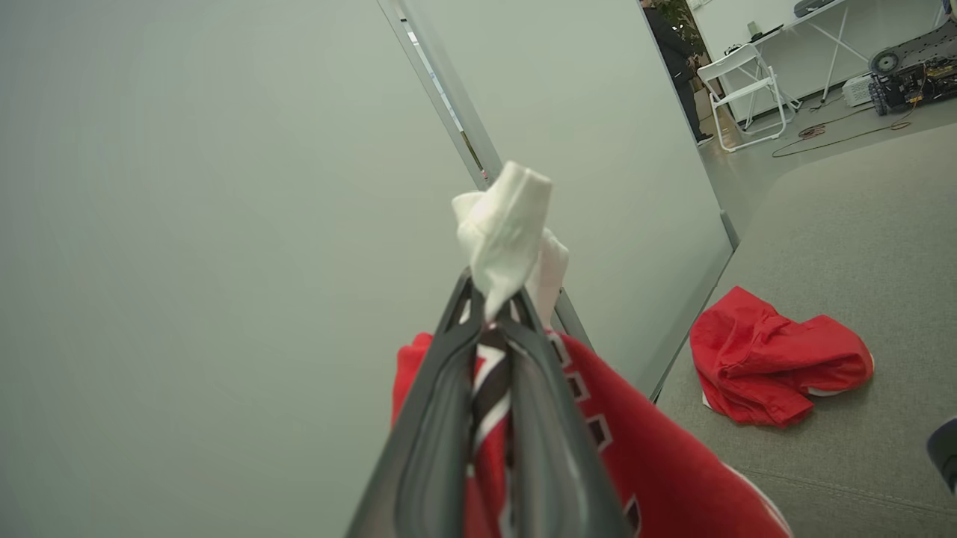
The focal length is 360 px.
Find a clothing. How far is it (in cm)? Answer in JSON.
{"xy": [772, 359], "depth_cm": 39.2}
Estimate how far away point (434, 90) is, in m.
0.678
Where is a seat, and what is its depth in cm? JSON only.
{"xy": [745, 54], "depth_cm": 271.1}
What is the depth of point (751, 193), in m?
2.279
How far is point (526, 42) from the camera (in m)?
0.870
